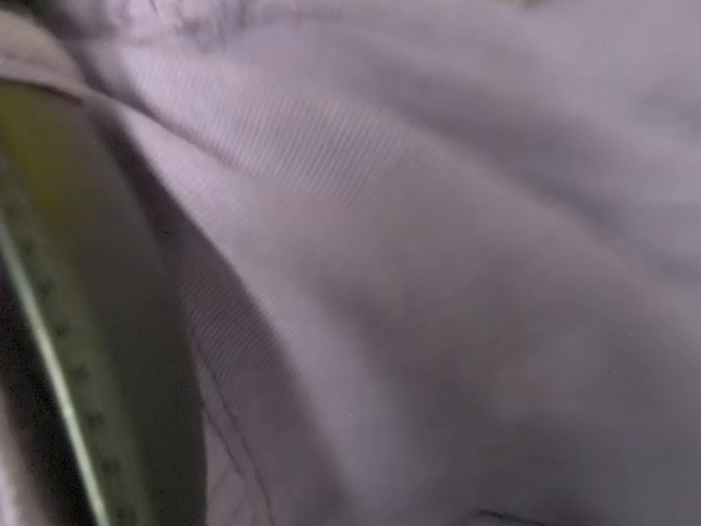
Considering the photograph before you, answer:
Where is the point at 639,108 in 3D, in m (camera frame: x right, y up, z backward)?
(0.067, 0.036, -0.160)

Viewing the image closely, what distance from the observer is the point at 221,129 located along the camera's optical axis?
0.385 feet

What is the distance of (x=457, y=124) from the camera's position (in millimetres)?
142

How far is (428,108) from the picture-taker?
5.53 inches

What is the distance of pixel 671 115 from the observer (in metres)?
0.163

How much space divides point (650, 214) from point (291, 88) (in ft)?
0.304

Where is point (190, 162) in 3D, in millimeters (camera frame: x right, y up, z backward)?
(-36, 21, -112)

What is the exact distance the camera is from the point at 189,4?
12.7 cm

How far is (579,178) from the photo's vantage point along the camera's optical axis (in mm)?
153

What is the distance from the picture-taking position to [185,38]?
4.89 inches

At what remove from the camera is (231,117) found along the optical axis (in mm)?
118

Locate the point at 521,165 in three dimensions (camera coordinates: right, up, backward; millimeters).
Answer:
(38, 22, -149)

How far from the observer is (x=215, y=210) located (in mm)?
113
